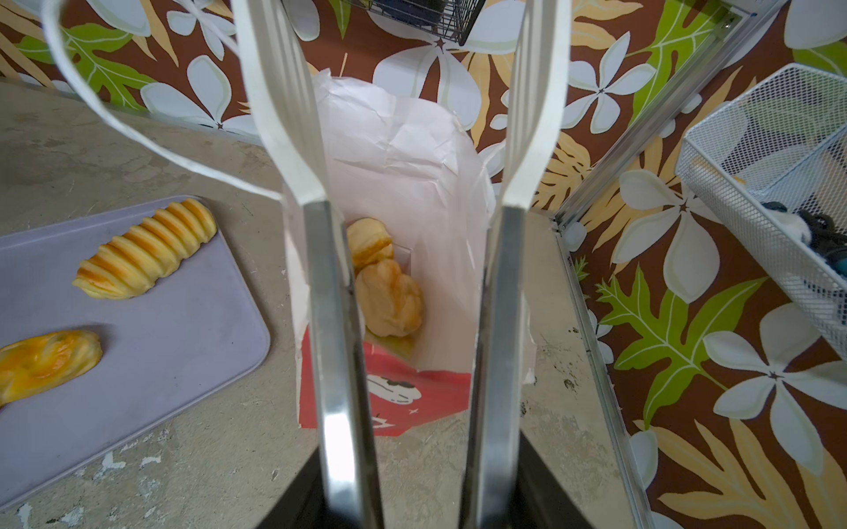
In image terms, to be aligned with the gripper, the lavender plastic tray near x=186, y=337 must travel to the right.
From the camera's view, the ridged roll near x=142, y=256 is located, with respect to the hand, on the left.
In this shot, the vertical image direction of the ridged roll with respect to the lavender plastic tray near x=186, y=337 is up.
